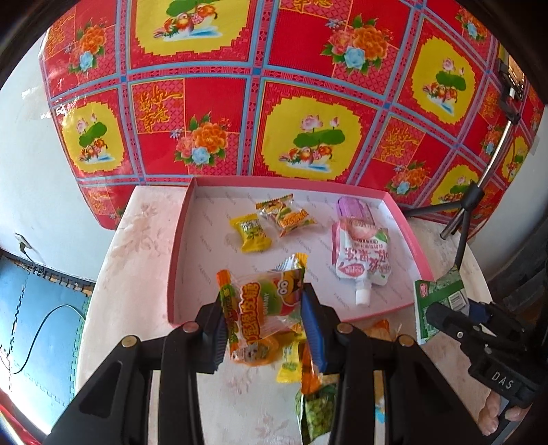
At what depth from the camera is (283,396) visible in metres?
0.131

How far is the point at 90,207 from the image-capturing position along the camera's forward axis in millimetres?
281

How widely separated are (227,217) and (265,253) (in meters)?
0.062

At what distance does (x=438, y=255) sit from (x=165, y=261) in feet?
1.291

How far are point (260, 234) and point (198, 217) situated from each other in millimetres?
78

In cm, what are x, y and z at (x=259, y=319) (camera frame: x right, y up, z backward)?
(-0.3, -4.5, -10.2)

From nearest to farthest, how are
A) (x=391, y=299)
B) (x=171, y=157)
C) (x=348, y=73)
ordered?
(x=348, y=73), (x=391, y=299), (x=171, y=157)

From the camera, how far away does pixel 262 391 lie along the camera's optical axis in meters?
0.132

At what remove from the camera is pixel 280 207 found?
227 millimetres

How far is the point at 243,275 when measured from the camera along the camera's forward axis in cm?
19.5

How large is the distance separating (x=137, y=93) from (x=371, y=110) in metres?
0.259

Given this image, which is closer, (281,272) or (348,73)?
(281,272)

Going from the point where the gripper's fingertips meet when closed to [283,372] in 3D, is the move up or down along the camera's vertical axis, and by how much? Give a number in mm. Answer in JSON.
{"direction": "down", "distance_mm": 75}

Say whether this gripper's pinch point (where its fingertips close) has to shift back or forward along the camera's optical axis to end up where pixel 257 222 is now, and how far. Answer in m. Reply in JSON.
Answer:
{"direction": "forward", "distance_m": 0.083}

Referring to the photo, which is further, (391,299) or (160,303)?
(391,299)

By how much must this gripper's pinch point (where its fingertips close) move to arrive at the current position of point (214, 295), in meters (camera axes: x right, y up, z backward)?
(-0.045, -0.021, -0.047)

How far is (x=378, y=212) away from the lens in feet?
0.941

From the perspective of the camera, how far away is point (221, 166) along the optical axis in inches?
9.66

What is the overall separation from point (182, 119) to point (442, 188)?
39.9 cm

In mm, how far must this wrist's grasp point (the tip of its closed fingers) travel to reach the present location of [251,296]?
28

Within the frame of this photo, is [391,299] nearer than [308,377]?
No

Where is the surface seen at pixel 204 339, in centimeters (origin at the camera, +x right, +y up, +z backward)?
(-2.4, -4.2, -7.2)

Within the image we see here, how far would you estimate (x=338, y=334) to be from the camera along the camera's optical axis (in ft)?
0.237

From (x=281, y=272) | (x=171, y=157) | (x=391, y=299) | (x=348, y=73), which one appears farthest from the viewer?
(x=171, y=157)

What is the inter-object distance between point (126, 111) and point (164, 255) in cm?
17.4

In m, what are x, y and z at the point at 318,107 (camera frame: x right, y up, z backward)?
(0.056, 0.132, -0.186)

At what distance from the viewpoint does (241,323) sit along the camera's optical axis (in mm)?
99
